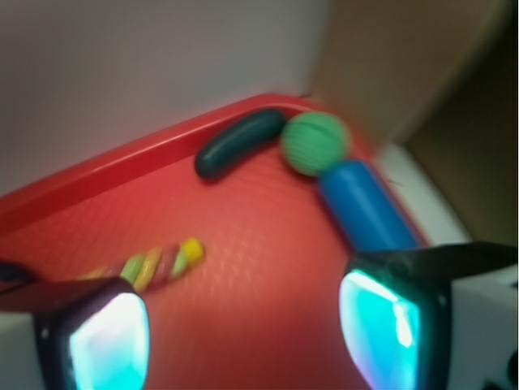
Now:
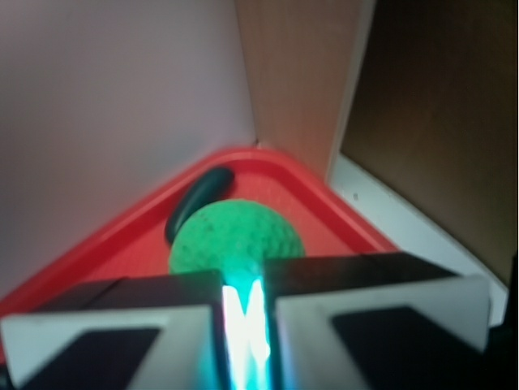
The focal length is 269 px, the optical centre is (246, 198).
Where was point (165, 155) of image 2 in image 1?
[211, 84]
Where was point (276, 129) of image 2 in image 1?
[339, 88]
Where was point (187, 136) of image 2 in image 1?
[241, 69]
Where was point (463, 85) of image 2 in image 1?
out of view
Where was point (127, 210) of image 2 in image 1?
[154, 135]
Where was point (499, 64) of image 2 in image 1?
out of view
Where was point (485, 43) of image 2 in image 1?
out of view
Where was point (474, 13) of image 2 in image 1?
out of view
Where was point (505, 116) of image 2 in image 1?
out of view
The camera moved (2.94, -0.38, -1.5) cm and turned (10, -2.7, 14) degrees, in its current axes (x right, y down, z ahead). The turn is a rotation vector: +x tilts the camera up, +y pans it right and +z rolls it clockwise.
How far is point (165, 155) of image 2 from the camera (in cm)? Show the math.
In image 1: (211, 84)
Lens distortion: small
With the camera's turn undone = (211, 84) rotated by (-10, 2.7, -14) degrees = (206, 146)
Parallax in x = 206 − 165 = 41 px
Pixels from centre = 206 − 246 = -40 px
Depth = (focal length × move right − pixels from centre × move ahead) ÷ parallax = (269 × 2.94 − (-40) × (-1.5)) ÷ 41 = (790.86 − 60) ÷ 41 = 730.86 ÷ 41 = 17.8 cm
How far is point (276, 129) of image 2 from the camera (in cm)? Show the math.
In image 1: (339, 88)
Lens distortion: small
With the camera's turn undone = (339, 88) rotated by (-10, 2.7, -14) degrees = (325, 119)
Parallax in x = 325 − 276 = 49 px
Pixels from centre = 325 − 246 = 79 px
Depth = (focal length × move right − pixels from centre × move ahead) ÷ parallax = (269 × 2.94 − 79 × (-1.5)) ÷ 49 = (790.86 − (-118.5)) ÷ 49 = 909.36 ÷ 49 = 18.6 cm
